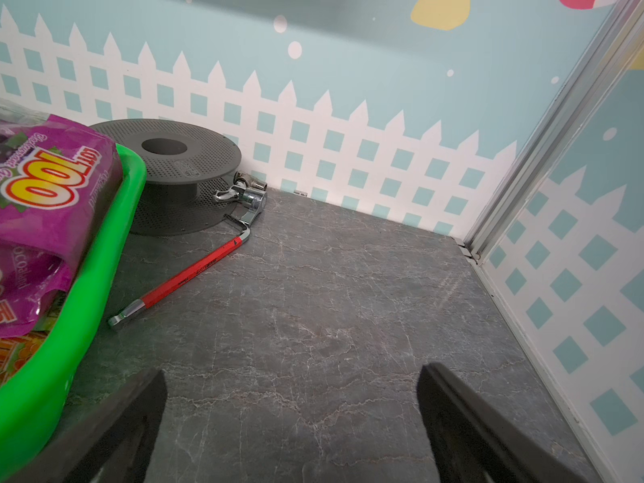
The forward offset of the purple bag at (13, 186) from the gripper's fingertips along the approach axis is 7.1 cm.
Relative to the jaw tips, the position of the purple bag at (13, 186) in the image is higher.
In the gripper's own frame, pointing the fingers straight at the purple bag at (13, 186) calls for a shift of 14.5 cm to the left and 4.6 cm up.
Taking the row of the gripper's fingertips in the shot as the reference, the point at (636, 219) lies above it.
